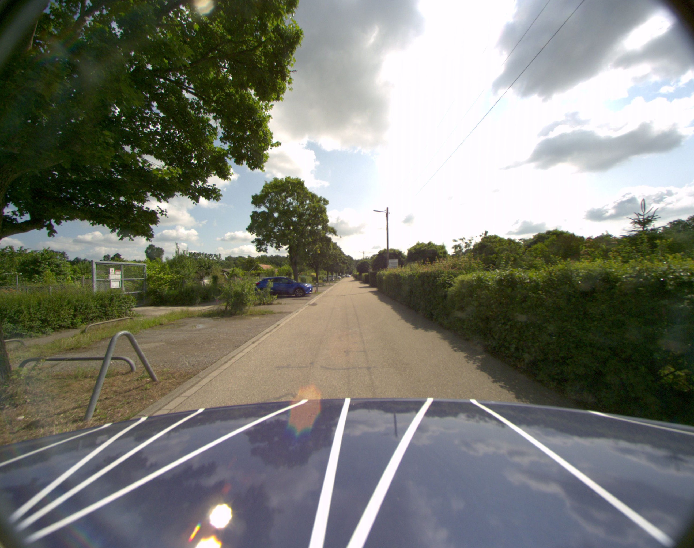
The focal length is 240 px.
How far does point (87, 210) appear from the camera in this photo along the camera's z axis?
12.6ft

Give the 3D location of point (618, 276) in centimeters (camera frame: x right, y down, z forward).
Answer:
(320, 0, 288)

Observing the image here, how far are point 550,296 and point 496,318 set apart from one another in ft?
4.05

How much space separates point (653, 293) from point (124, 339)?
34.1 feet

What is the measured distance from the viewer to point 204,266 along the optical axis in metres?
33.3

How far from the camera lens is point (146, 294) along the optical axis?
531 inches

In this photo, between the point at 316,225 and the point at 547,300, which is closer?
the point at 547,300

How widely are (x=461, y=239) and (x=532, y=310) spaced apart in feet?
49.1

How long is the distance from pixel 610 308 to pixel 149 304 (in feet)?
57.6

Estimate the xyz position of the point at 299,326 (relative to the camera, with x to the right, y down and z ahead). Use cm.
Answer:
(-164, 166, 824)

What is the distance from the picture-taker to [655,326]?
7.37ft

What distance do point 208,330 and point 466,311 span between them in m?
7.79

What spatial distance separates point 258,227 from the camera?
18.5 meters

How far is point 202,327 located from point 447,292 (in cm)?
822

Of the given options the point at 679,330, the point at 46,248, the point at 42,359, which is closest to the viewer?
the point at 679,330

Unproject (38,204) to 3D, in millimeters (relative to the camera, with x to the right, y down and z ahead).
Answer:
(-4562, -1057, 3588)

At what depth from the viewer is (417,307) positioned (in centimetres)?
958

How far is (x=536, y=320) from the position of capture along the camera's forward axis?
3541mm

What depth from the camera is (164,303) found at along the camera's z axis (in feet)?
46.2

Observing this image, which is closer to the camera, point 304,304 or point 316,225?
point 304,304

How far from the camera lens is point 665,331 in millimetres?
2359

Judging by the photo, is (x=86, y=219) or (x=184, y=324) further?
(x=184, y=324)

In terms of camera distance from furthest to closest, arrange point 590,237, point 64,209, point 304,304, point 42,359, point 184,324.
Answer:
point 590,237
point 304,304
point 184,324
point 42,359
point 64,209
